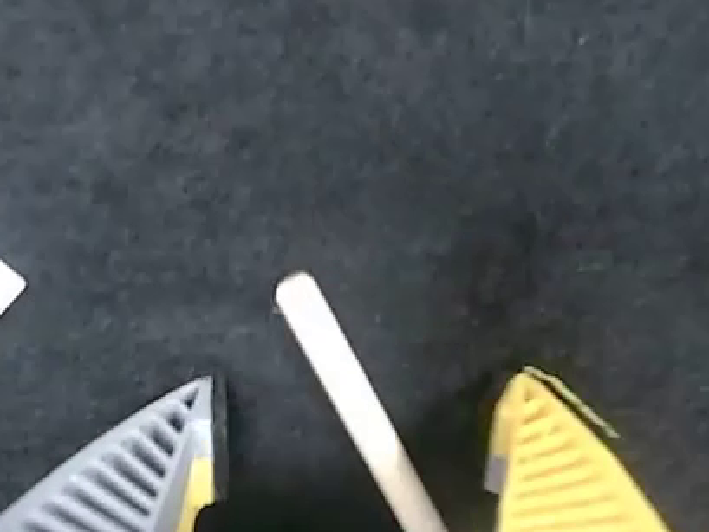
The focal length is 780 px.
**Question:** Let me know the depth of the surface at <260, 189>. Tell me briefly.
**Answer:** 0.109 metres.

**Question:** Let me know the depth of the surface at <264, 278>. Tell me briefly.
**Answer:** 0.112 metres.

**Question:** Let me know the depth of the single chopstick seen at <375, 446>. Tell me briefly.
**Answer:** 0.121 metres.

**Question:** Let me know the depth of the surface at <56, 146>. Tell me briefly.
**Answer:** 0.103 metres.

**Question:** Let me know the depth of the surface at <441, 181>. Tell me briefly.
**Answer:** 0.112 metres.

**Question:** Let me know the depth of the surface at <656, 129>. Tell me briefly.
**Answer:** 0.115 metres.

